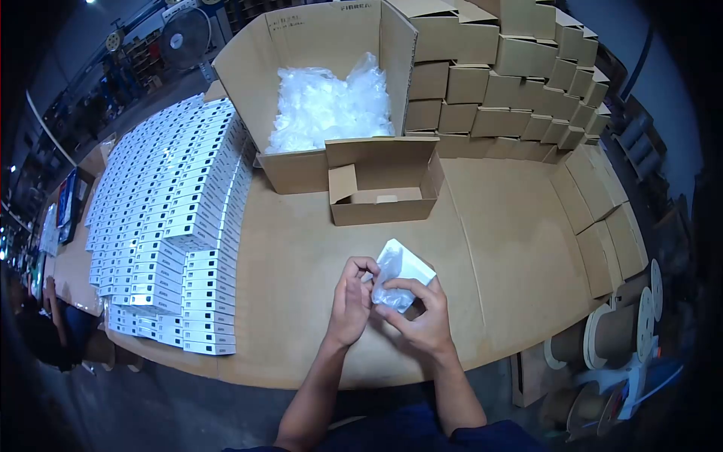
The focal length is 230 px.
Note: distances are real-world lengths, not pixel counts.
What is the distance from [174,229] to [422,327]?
17.88 inches

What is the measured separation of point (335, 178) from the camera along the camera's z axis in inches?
18.07

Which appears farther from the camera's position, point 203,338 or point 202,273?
point 202,273

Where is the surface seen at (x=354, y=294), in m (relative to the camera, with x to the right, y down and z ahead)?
(-0.002, 0.080, 0.264)

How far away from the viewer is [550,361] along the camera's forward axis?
0.867m

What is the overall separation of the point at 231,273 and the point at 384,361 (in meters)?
0.376

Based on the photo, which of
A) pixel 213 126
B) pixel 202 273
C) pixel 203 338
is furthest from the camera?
pixel 213 126

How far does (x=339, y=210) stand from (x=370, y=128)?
0.635 ft

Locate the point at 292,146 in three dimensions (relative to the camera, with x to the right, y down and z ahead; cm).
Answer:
(-13.5, -17.0, 45.9)

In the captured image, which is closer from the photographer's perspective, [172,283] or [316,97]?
[172,283]

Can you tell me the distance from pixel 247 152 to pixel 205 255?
295 millimetres

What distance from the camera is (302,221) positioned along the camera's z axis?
54.5cm

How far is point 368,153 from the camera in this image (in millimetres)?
451

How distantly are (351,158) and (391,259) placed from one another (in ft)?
0.827

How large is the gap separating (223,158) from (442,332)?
1.778 feet

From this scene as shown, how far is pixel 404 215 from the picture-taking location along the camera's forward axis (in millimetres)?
507

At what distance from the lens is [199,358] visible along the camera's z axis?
0.384m

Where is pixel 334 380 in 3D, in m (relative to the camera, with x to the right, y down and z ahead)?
(-0.034, 0.239, 0.302)

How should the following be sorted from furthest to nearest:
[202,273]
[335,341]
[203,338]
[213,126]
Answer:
[213,126] → [202,273] → [203,338] → [335,341]

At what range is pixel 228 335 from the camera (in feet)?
1.311

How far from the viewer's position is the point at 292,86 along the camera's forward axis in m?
0.488

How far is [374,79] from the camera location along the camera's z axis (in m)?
0.474

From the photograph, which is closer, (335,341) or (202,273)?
(335,341)
